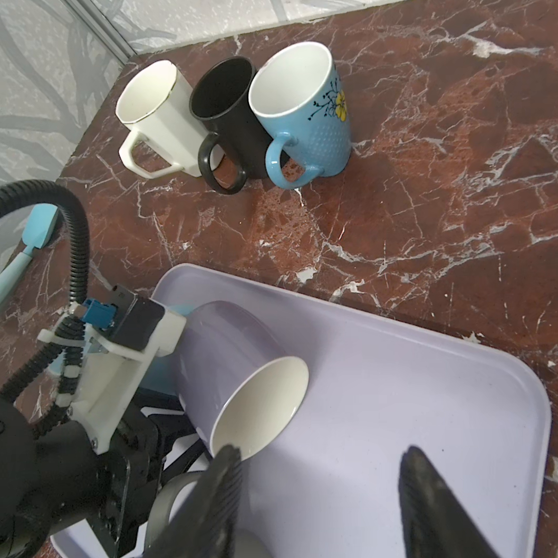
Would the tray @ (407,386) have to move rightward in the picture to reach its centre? no
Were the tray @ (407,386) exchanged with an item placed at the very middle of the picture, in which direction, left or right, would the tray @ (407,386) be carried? left
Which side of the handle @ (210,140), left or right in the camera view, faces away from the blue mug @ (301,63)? left
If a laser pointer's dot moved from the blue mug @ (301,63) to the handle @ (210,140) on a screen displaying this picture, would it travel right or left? left
